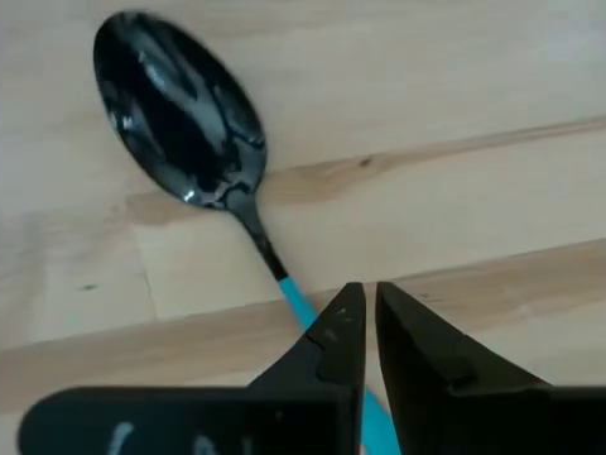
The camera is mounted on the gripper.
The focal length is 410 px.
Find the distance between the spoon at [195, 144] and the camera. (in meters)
0.144 meters.
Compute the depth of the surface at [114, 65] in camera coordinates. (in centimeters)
13.7 centimeters.
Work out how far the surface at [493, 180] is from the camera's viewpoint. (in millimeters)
158 millimeters.
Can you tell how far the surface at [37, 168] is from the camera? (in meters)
0.154 meters.
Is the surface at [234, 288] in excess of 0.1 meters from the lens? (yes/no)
Yes.
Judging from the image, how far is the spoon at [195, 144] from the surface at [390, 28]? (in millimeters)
81 millimeters.
